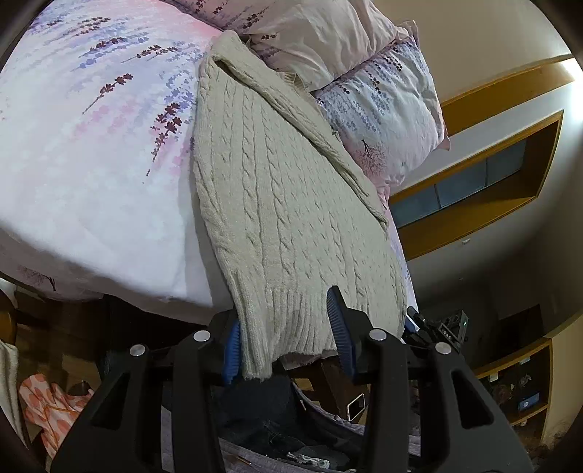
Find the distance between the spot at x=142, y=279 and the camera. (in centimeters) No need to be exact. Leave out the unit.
8
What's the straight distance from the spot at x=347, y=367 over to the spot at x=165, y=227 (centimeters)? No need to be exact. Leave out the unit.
10
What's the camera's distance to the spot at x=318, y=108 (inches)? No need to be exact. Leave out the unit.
17
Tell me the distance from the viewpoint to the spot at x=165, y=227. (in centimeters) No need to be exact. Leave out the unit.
10
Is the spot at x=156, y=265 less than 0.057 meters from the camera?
Nope.
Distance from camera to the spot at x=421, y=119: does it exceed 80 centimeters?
Nope.
